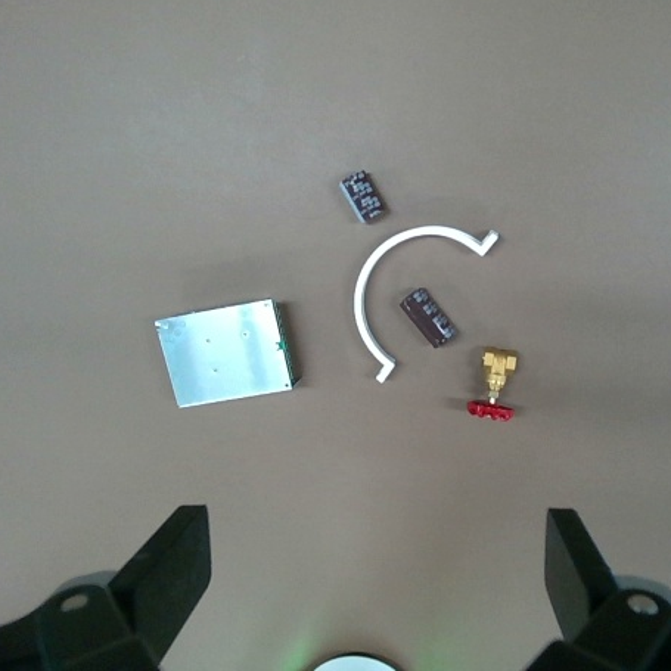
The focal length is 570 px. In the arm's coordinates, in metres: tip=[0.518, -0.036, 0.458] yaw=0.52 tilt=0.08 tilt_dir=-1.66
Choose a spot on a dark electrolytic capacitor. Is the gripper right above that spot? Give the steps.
Dark electrolytic capacitor: pixel (423, 310)
Going straight down, the gripper lands at: (423, 317)
Offset right in the image: about 0.000 m
Offset up in the image: about 0.007 m
Image right, in the arm's axes = (cos(yaw), sin(yaw)) = (cos(0.52), sin(0.52)) = (0.868, 0.497)
Image up, in the arm's axes = (-sin(yaw), cos(yaw)) = (-0.497, 0.868)
Move = offset right * image right + offset up * image up = 0.000 * (0.868, 0.497) + 0.007 * (-0.497, 0.868) = (-0.003, 0.006) m
New position = tip + move = (0.518, -0.036) + (-0.003, 0.006) = (0.515, -0.030) m
Distance to move = sqrt((-0.003)^2 + 0.006^2) = 0.007 m
Lined up (within 0.02 m)? 0.007 < 0.02, so yes
